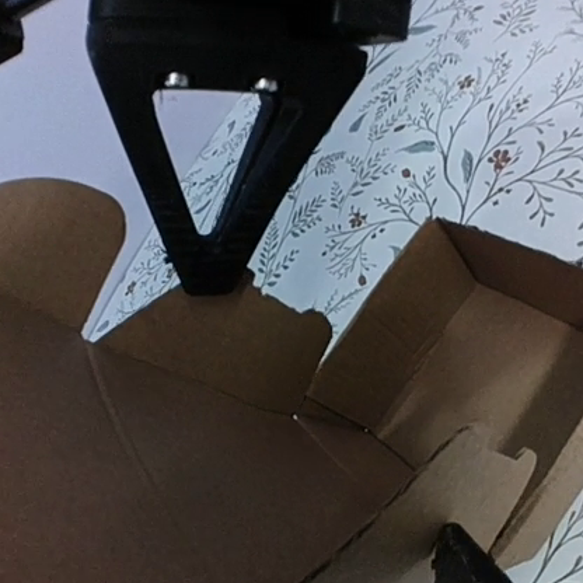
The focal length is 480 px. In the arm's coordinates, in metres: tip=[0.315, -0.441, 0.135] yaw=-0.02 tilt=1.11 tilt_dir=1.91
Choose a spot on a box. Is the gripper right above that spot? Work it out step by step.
Box: pixel (174, 482)
Going straight down, the gripper lands at: (491, 553)
Offset right in the picture ≈ -0.020 m
Offset up in the picture ≈ 0.013 m
Picture right, in the arm's axes = (cos(yaw), sin(yaw)) = (cos(-0.02), sin(-0.02)) = (1.000, -0.020)
Picture up, in the arm's axes = (-sin(yaw), cos(yaw)) = (0.020, 1.000)
Move = offset right × picture right + offset up × picture up = -0.020 × (1.000, -0.020) + 0.013 × (0.020, 1.000) = (-0.020, 0.013) m
New position = tip + move = (0.315, -0.441) + (-0.020, 0.013) = (0.295, -0.428) m
Length of the move = √((-0.020)² + 0.013²) = 0.024 m
Lined up (within 0.02 m)? 0.024 ≥ 0.02, so no
